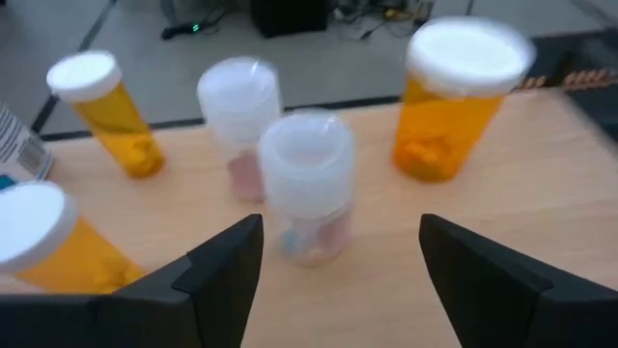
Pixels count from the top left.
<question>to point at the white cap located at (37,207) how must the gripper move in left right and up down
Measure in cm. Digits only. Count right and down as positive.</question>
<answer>-8.6, -1.8</answer>
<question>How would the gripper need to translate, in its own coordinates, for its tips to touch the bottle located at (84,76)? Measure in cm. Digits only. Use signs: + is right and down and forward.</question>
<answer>-10.0, -5.1, 3.1</answer>
